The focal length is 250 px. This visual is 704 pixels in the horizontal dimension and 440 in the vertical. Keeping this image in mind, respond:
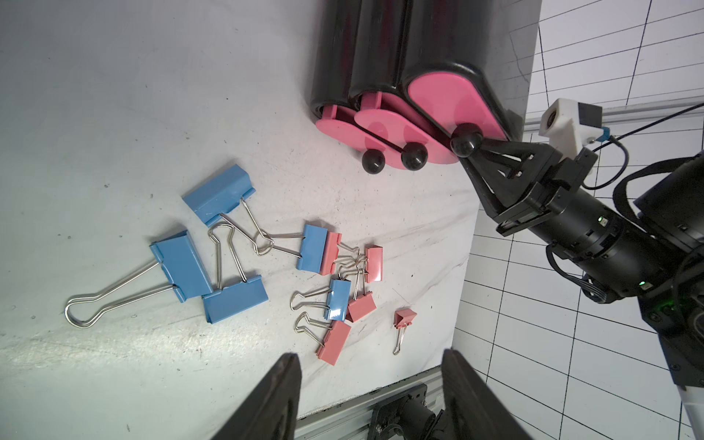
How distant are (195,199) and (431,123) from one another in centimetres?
22.1

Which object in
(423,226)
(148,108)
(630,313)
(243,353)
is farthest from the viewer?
(630,313)

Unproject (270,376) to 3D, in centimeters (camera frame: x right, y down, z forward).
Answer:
(-2.9, 4.6, 7.8)

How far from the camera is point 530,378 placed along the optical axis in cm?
63.7

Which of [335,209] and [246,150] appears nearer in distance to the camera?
[246,150]

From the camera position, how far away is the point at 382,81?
0.681 feet

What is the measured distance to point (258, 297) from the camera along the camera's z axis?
24.4 cm

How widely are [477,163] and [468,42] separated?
0.318 feet

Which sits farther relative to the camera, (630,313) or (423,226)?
(630,313)

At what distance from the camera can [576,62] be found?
1.838 feet

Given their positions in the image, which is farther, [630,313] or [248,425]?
[630,313]

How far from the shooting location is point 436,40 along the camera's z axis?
177mm

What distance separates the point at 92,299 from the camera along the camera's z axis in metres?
0.169

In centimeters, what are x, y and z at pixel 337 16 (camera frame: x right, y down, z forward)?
(-2.5, -19.5, 25.2)

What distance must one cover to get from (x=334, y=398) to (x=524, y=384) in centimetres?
55.8

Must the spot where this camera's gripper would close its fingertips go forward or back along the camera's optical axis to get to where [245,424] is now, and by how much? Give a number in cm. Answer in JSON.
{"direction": "back", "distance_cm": 3.4}

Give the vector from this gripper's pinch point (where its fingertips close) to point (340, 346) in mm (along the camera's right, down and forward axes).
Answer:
(-29, 112, 245)

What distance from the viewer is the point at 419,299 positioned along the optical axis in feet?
1.755

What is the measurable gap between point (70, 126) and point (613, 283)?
16.08 inches

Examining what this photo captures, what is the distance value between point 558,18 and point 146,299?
0.764 m

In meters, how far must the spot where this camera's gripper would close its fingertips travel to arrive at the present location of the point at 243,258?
0.190

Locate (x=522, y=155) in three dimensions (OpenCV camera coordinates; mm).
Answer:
(145, -55, 223)

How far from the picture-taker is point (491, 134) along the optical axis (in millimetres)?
239

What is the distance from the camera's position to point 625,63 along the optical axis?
0.531m

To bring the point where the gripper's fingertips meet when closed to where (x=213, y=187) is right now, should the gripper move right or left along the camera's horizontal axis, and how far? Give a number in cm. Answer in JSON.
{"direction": "left", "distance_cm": 12.6}

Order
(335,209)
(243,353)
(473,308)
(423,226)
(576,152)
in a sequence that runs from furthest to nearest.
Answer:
1. (473,308)
2. (423,226)
3. (335,209)
4. (243,353)
5. (576,152)

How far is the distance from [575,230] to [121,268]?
35.2 cm
